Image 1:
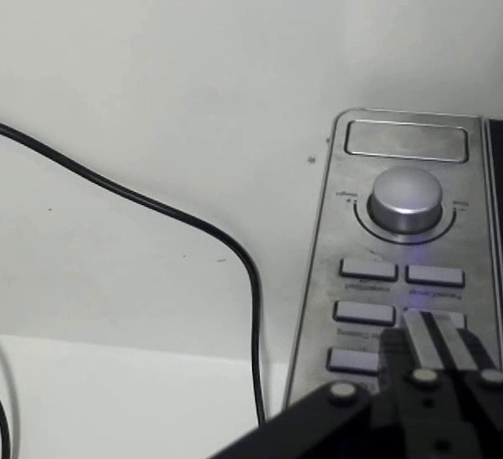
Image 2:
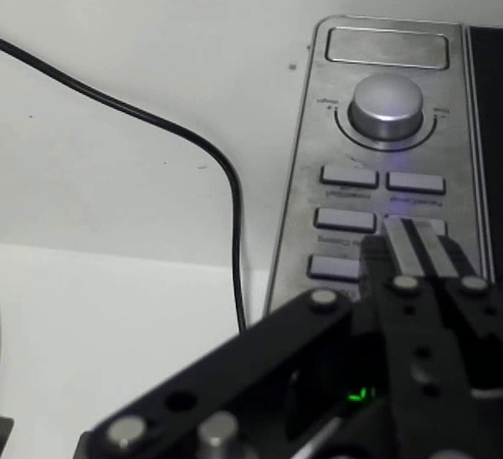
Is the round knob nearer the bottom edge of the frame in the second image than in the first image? no
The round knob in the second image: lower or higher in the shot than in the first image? higher
